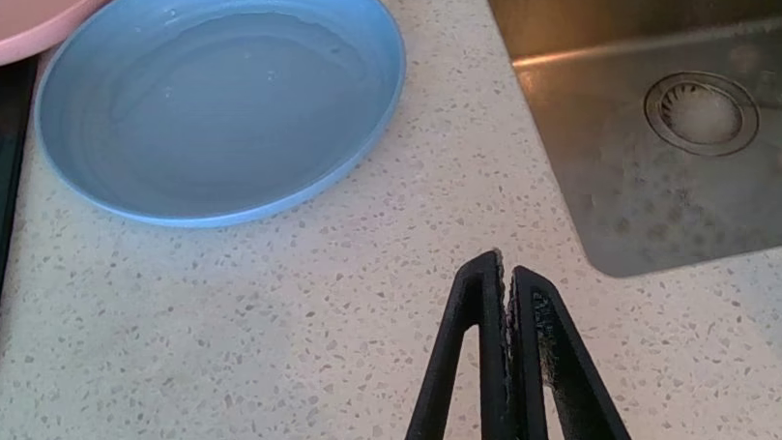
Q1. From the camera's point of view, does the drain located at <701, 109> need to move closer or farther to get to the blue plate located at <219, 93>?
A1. closer

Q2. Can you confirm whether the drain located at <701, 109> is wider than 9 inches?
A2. no

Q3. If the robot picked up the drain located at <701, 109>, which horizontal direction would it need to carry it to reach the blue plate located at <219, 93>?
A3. left

